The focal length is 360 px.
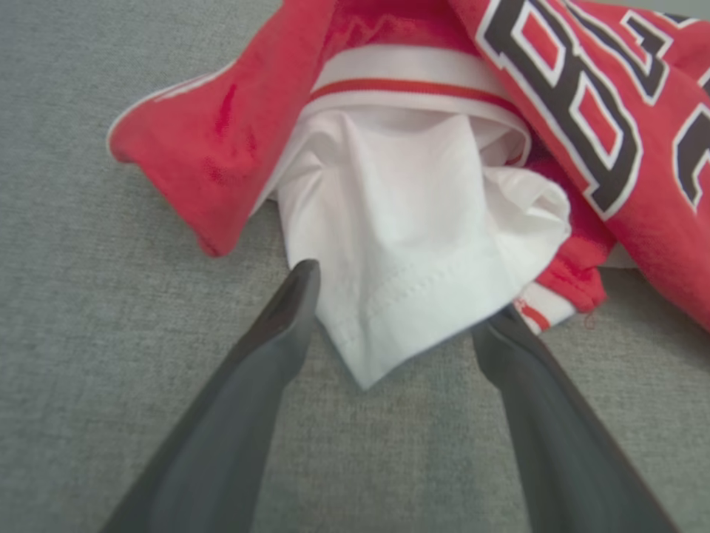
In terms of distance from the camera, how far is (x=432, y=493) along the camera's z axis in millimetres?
96

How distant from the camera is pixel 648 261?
106 mm

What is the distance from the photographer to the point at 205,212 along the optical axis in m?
0.094

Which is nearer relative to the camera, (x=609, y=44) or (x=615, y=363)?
(x=609, y=44)

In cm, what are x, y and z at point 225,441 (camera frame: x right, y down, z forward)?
(-2.2, 3.0, 6.3)

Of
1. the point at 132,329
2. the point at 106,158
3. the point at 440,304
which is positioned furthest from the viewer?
the point at 106,158

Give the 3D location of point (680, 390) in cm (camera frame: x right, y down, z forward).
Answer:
(11.4, 4.4, 11.7)

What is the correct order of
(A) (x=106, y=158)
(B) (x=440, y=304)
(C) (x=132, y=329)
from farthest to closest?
(A) (x=106, y=158) > (C) (x=132, y=329) > (B) (x=440, y=304)

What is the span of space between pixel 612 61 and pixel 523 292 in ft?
0.232

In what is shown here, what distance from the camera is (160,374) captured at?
100 mm

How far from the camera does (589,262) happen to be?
107 millimetres

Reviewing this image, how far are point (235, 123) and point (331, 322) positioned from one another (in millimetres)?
57

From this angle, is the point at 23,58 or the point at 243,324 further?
the point at 23,58

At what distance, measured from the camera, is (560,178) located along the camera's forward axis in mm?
107

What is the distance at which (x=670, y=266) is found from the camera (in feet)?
0.340

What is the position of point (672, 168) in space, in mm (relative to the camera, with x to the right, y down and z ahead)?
(97, -30, 100)

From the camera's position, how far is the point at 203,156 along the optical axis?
0.089 m

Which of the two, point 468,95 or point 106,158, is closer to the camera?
point 468,95

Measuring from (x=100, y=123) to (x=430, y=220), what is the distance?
0.417ft

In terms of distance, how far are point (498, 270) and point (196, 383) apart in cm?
8.4

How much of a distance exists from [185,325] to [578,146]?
0.121 metres

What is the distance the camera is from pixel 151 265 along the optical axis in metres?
0.112
